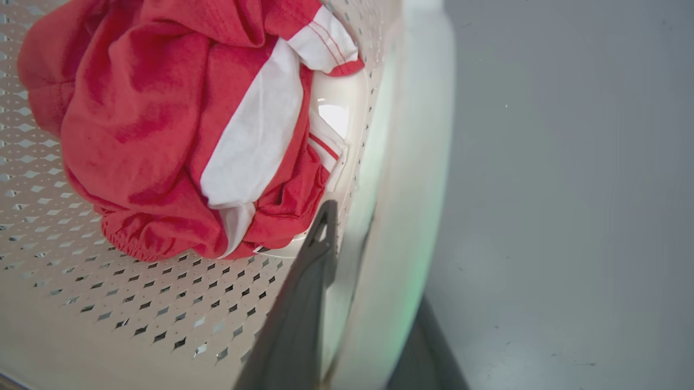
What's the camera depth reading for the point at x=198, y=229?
~18.7 cm.
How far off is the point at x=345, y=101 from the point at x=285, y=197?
~8.6 cm.
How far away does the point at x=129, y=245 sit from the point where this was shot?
~18.9 cm.
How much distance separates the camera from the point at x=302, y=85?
~19.6 cm.
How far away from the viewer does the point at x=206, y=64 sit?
~18.0 cm.
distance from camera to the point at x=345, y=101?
~20.5 cm.
